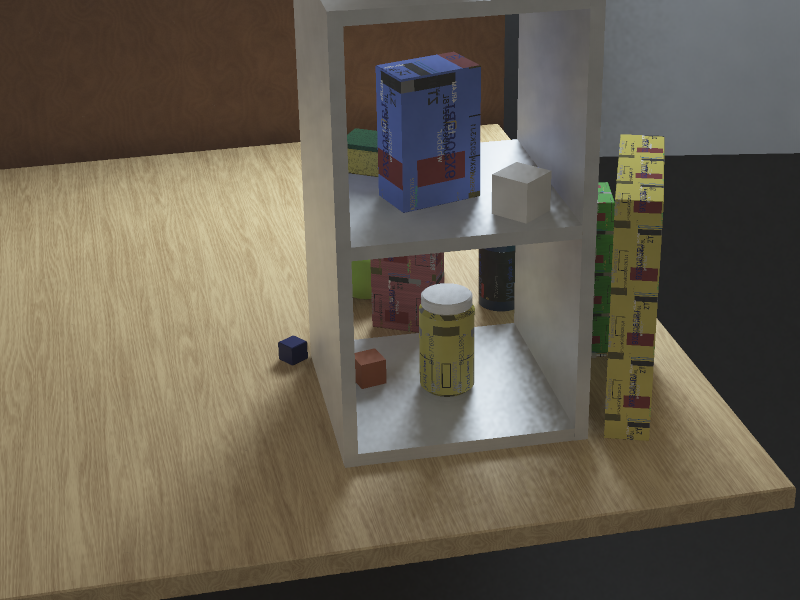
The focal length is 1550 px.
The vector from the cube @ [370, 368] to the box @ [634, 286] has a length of 0.37 meters.
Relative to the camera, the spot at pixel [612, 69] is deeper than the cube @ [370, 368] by 3.10 meters.
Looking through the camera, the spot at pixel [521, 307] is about 2.06 meters away.
